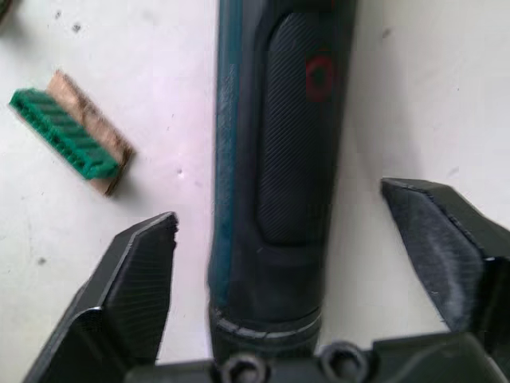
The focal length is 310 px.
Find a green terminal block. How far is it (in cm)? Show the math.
Pixel: (36, 107)
Edges: (20, 90), (108, 176)
Apparent span = √((108 - 20)² + (176 - 90)²) = 123 px
True span ≈ 4.4 cm
Distance from the camera = focal length · true span / apparent span = 310 · 4.4 / 123 = 11.1 cm
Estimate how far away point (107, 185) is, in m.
0.126
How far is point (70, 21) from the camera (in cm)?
11.5
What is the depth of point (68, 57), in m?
0.118
